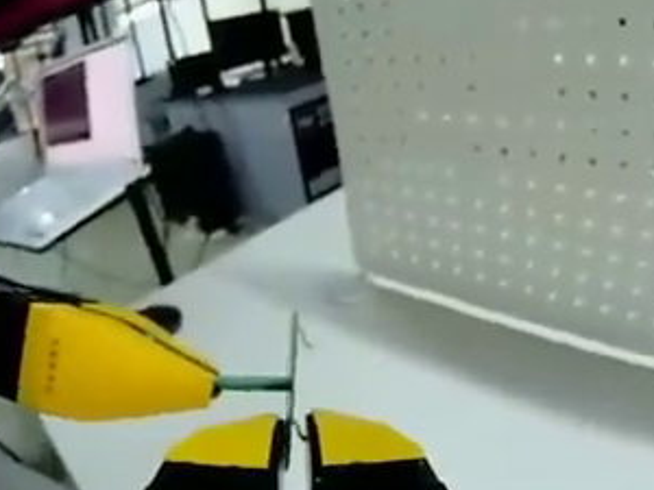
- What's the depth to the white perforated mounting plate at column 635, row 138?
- About 27.3 cm
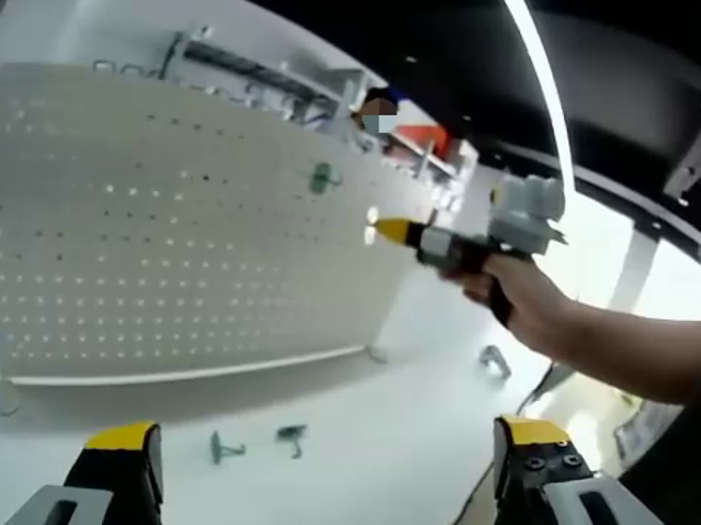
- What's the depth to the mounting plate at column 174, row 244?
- About 30.5 cm
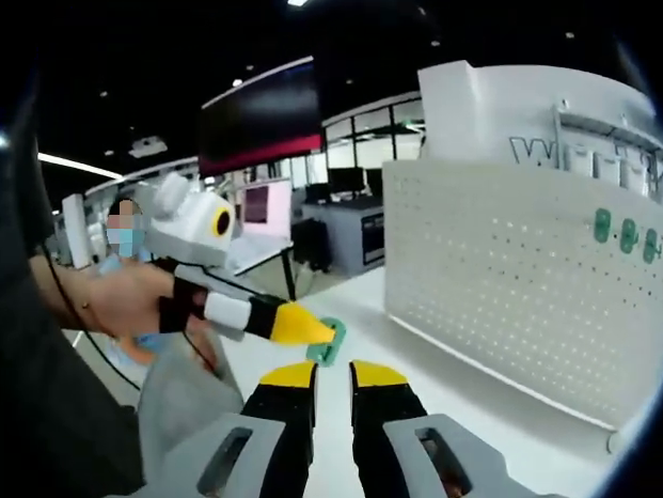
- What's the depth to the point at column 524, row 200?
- About 22.6 cm
